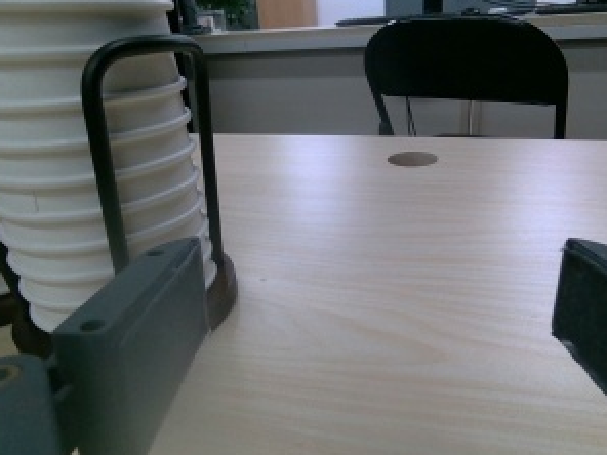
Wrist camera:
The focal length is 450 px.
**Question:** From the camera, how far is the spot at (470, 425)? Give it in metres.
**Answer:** 0.150 m.

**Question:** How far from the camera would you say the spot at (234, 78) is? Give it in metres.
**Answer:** 1.760 m, roughly.

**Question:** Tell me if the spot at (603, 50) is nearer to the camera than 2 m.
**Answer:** yes

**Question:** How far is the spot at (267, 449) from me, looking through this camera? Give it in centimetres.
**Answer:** 15.4 cm.

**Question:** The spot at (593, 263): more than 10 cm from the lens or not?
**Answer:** no

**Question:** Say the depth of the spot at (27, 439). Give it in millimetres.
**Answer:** It's roughly 53 mm from the lens.

